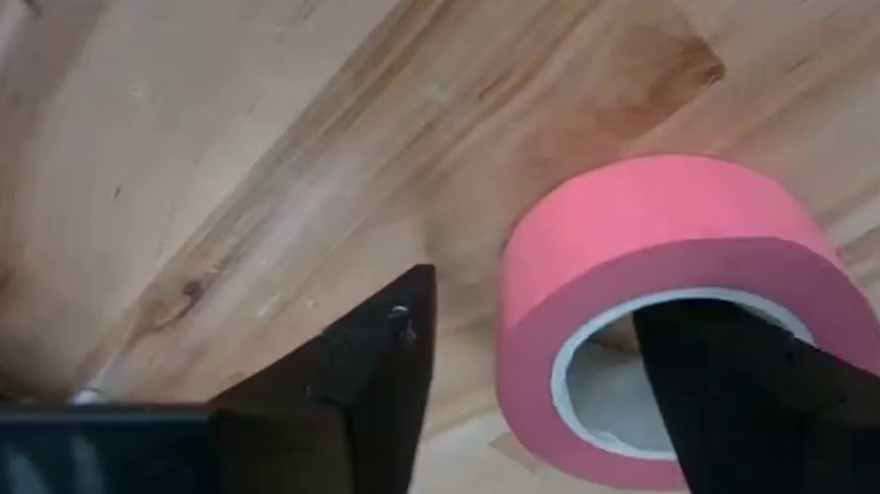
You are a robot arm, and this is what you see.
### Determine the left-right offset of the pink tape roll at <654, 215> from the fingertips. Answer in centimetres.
right: 1.4 centimetres

